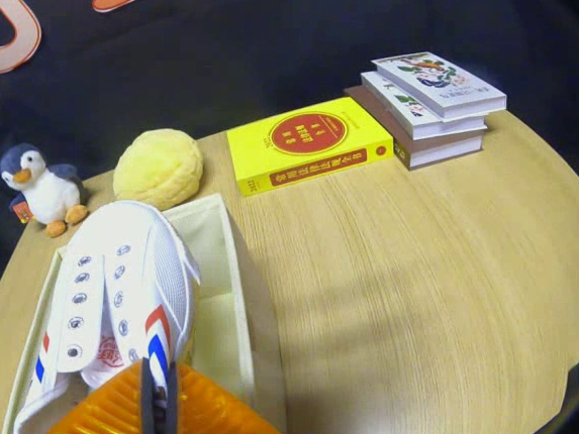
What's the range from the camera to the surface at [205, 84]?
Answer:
About 69 cm.
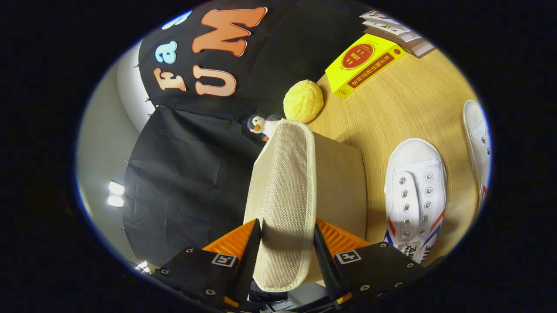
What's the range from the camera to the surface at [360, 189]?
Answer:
About 20 cm.
